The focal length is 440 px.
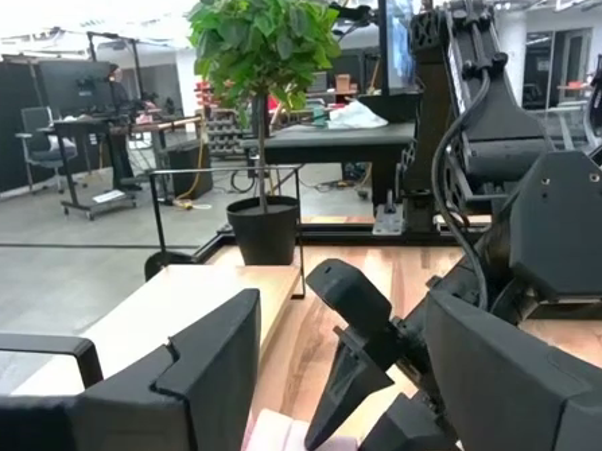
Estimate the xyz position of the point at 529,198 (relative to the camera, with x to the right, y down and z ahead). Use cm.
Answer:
(11.5, -1.3, 21.7)

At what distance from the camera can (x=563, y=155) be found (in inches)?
8.81

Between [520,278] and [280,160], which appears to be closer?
[520,278]

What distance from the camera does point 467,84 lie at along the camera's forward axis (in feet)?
1.088

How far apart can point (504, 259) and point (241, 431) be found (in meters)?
0.200

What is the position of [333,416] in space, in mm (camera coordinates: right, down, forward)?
(21, 123, 278)

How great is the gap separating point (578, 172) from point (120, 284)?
104.97 inches

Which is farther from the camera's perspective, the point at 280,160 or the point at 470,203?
the point at 280,160

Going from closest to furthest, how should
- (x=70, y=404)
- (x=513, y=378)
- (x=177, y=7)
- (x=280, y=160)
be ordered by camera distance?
(x=70, y=404), (x=513, y=378), (x=280, y=160), (x=177, y=7)

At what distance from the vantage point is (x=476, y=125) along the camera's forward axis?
0.303 metres

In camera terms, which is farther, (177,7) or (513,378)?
(177,7)

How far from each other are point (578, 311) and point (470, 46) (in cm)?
34.2

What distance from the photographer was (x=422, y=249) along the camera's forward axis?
0.732 meters

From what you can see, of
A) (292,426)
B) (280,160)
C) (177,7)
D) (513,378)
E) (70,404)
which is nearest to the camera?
(70,404)

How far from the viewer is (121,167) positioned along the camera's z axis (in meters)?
4.301

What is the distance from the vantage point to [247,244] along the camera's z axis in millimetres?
693

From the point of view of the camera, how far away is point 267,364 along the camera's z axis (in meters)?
0.444

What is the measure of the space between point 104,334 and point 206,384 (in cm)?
43.0

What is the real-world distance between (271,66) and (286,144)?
0.521 metres

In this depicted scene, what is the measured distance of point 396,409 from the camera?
298 mm

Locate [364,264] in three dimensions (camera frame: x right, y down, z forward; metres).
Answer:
(0.102, 0.064, 0.704)

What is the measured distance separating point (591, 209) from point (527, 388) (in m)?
0.186

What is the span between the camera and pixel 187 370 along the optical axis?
6.5cm
